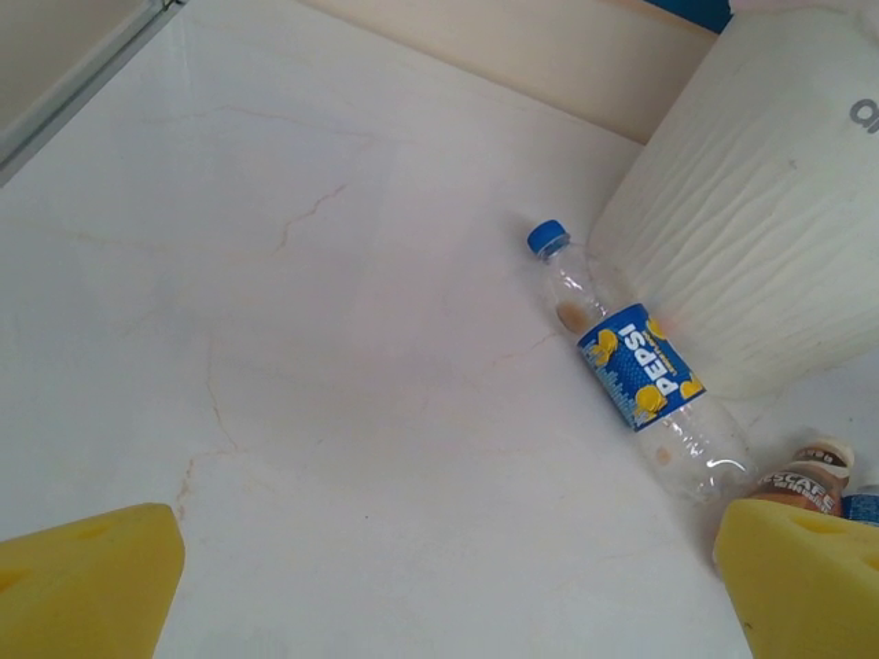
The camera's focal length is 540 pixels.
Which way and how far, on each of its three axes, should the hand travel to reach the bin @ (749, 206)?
17.8 cm to the right, 0.0 cm up, 24.7 cm forward
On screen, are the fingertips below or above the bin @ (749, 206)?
below
